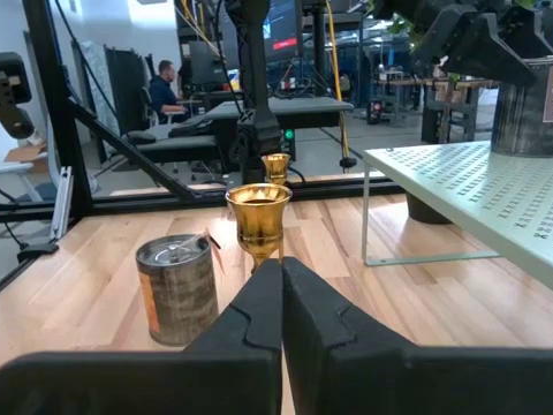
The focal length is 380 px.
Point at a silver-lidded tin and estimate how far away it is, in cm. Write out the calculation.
Position in the image: (174, 258)
Opposite edges: (142, 296), (214, 283)
Size in the image = √((214 − 142)² + (296 − 283)²) = 73 px
True size ≈ 7.0 cm
Distance = focal length × true size / size in the image = 380 × 7.0 / 73 = 36.4 cm
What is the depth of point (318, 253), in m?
0.537
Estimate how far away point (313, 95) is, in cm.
146.4
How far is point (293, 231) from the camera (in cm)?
62.1
